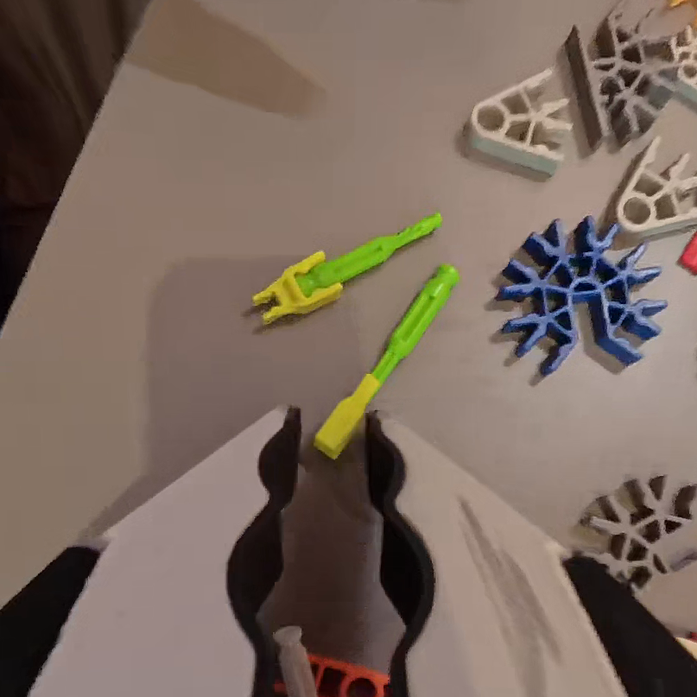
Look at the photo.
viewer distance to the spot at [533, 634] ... 78 millimeters
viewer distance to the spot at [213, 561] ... 89 millimeters
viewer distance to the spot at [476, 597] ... 83 millimeters
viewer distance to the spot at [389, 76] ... 184 millimeters
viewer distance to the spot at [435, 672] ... 72 millimeters
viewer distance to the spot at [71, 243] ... 166 millimeters
